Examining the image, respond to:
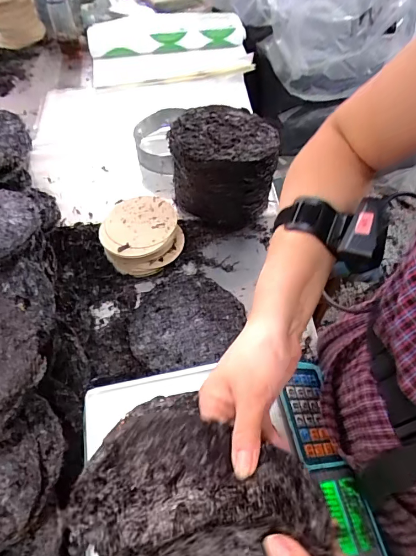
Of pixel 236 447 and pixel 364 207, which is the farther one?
pixel 364 207

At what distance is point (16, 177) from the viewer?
75.6cm

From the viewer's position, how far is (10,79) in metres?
1.202

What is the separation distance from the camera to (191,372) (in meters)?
0.500

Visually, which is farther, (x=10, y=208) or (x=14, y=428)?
(x=10, y=208)

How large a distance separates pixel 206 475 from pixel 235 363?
8.1 cm

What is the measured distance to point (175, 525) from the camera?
0.231 meters

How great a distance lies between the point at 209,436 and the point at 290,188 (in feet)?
0.783

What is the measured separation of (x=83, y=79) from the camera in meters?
1.205

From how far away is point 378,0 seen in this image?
151.7cm

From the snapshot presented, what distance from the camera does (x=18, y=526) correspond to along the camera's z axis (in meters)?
0.454

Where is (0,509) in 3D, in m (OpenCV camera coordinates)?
(-0.248, 0.276, 0.462)

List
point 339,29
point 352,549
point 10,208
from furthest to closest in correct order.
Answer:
1. point 339,29
2. point 10,208
3. point 352,549

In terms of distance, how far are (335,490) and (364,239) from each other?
0.311 metres

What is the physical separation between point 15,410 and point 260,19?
159.2 centimetres

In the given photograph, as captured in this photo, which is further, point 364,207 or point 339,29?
point 339,29

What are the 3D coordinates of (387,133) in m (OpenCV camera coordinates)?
(0.166, -0.134, 0.358)

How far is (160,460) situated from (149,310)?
45.9cm

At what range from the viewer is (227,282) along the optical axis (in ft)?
2.539

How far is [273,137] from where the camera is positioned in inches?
29.14

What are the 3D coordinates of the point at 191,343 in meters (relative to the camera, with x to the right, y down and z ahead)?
(-0.028, 0.114, 0.676)

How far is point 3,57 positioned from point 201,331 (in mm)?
1216

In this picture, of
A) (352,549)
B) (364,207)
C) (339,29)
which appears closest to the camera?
(364,207)
